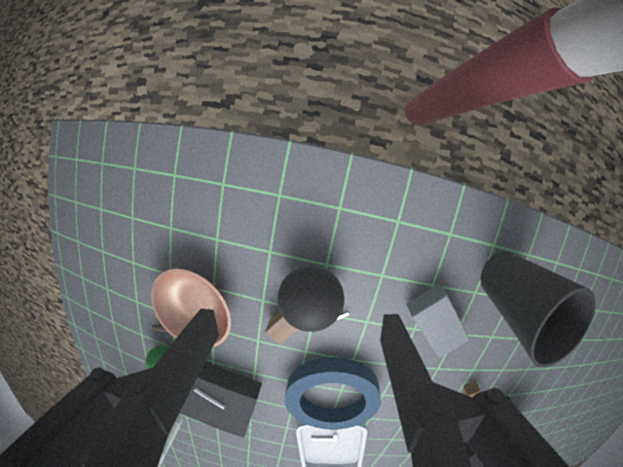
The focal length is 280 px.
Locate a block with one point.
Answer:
(279, 329)

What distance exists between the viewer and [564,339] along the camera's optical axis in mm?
149

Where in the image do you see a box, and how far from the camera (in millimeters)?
(226,392), 273 millimeters

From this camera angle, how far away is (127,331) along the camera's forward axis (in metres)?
0.302

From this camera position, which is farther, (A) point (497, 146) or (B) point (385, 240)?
(A) point (497, 146)

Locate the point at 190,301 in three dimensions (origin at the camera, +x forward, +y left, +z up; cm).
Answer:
(27.0, 13.0, -7.2)

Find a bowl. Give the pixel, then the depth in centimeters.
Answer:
[187, 300], 27.0 centimeters

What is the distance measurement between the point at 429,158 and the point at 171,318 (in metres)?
0.798

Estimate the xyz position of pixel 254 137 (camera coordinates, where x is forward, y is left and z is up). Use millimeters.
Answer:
(224, 49, 82)

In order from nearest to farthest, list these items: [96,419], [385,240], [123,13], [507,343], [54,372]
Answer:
[96,419], [385,240], [507,343], [123,13], [54,372]

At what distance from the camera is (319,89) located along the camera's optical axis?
752 millimetres

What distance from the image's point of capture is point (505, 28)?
61.0 centimetres

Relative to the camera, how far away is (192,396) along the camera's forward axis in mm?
283

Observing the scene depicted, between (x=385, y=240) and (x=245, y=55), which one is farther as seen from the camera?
(x=245, y=55)

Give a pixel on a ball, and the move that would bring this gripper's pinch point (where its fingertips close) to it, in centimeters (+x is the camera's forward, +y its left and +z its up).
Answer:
[311, 299], offset (10.7, -0.5, -1.5)

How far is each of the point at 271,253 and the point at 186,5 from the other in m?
1.033

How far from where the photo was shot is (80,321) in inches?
12.34

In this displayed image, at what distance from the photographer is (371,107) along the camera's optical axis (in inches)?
29.68

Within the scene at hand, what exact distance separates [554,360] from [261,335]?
11.08 inches

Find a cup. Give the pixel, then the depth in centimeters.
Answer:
(534,302), 14.8 centimeters

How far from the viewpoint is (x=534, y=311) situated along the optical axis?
0.470 ft

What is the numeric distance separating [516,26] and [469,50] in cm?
27.3
